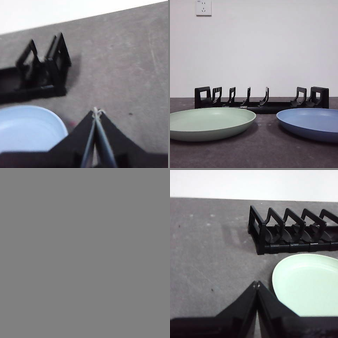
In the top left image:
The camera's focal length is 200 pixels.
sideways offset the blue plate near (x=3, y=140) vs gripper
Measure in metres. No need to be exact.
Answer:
0.14 m to the left
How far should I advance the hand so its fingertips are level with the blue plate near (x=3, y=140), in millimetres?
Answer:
approximately 125 mm
